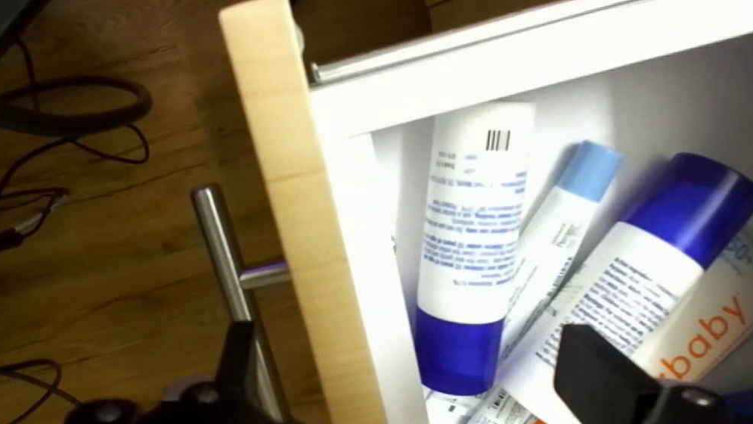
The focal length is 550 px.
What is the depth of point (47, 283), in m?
0.988
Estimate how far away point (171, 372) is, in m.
1.051
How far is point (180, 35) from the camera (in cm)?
85.4
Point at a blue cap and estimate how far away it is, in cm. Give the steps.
Pixel: (697, 213)
Opposite edges: (667, 242), (728, 167)
Span in the image = √((728 - 667)² + (242 - 167)²) = 97 px
True span ≈ 3.8 cm
Depth = focal length × true span / span in the image = 550 × 3.8 / 97 = 21.5 cm
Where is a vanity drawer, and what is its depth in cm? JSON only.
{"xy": [654, 76], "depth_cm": 23.4}
